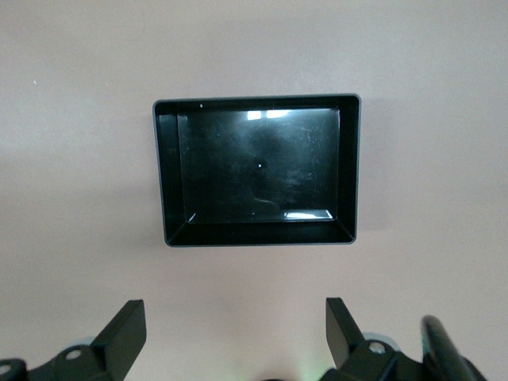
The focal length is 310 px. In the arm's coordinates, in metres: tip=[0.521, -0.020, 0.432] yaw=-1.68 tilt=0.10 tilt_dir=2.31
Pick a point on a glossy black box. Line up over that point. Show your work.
Glossy black box: pixel (258, 171)
Where the gripper would land: (263, 179)
Gap right in the picture ≈ -0.009 m
Gap up in the picture ≈ 0.016 m
Picture right, in the arm's axes = (cos(yaw), sin(yaw)) = (cos(-1.68), sin(-1.68)) = (-0.109, -0.994)
Picture up, in the arm's axes = (-sin(yaw), cos(yaw)) = (0.994, -0.109)
Move = gap right * picture right + gap up * picture up = -0.009 * (-0.109, -0.994) + 0.016 * (0.994, -0.109) = (0.017, 0.007) m
Target = tip + move = (0.521, -0.020) + (0.017, 0.007) = (0.538, -0.013) m
Distance to move = sqrt(0.017^2 + 0.007^2) = 0.018 m
Lined up before the move (within 0.02 m)? 0.018 < 0.02, so yes
